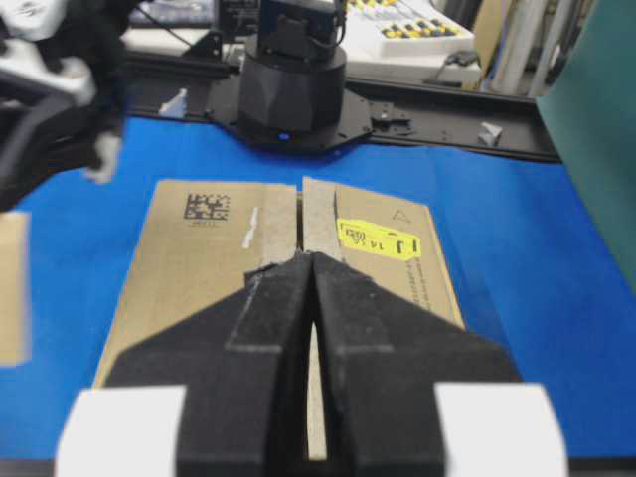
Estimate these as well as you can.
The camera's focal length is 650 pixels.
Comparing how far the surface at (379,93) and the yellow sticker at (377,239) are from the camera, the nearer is the yellow sticker at (377,239).
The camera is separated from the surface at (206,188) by 49 cm.
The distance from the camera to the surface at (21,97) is 33 cm.
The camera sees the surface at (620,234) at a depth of 66 cm.
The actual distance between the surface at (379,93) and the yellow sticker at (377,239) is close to 53 cm.
